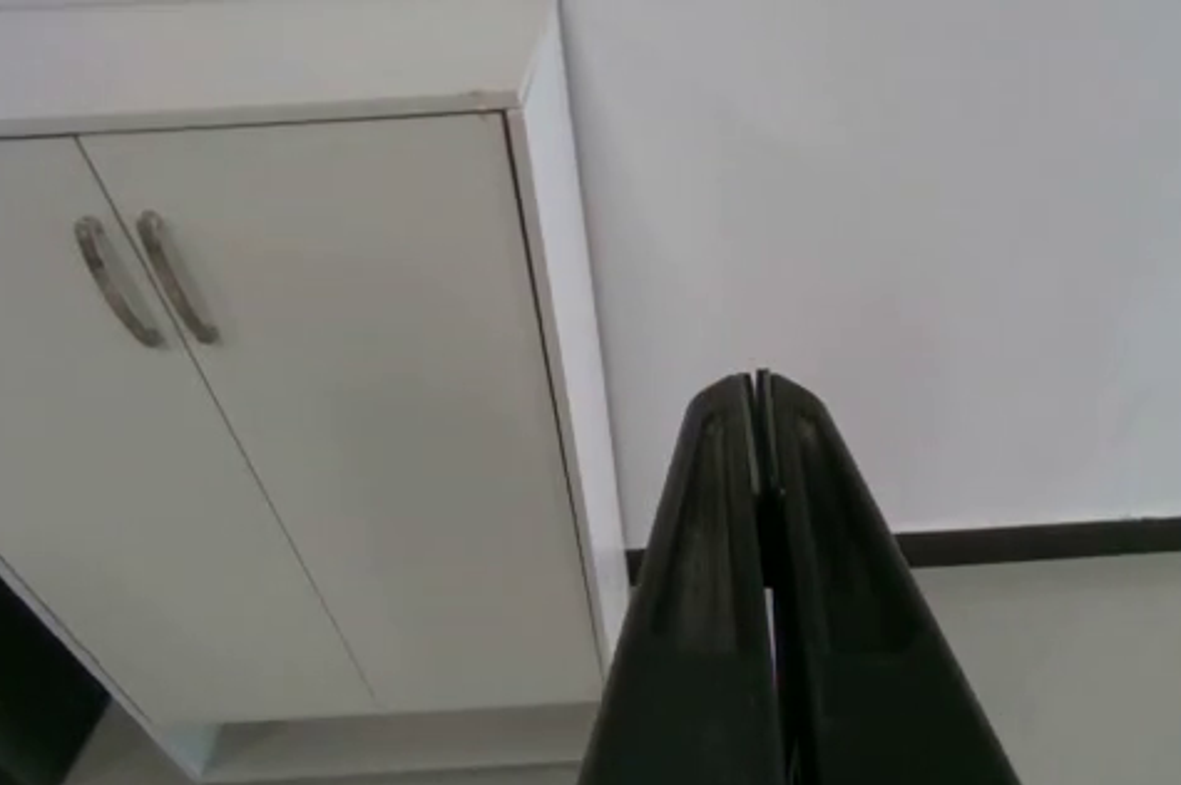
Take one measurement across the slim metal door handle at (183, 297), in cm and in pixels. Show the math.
Real size: about 11.0 cm
Edge pixels: (144, 215), (207, 345)
Size in pixels = sqrt((207 - 144)^2 + (345 - 215)^2) = 144 px
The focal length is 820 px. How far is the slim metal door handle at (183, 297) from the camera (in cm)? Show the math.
Depth = focal length * real size / size in pixels = 820 * 11.0 / 144 = 62.6 cm
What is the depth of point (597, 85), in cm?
87.1
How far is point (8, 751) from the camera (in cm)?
107.3
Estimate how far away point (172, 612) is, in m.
0.918
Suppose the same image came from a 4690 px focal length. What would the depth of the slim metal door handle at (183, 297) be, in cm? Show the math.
Depth = focal length * real size / size in pixels = 4690 * 11.0 / 144 = 358.3 cm
